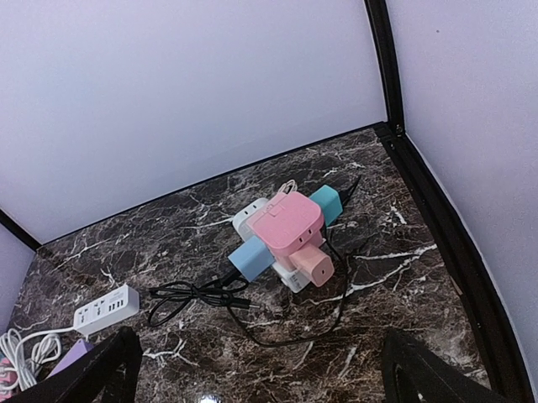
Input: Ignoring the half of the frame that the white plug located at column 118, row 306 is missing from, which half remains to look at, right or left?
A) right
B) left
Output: B)
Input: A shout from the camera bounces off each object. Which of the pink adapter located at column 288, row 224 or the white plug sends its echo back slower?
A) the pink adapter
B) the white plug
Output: B)
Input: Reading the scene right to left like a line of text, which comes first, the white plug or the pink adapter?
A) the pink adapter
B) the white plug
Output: A)
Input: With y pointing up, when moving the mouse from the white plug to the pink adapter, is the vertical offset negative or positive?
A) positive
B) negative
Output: A)
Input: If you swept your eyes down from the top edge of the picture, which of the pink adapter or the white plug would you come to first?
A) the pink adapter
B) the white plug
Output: A)
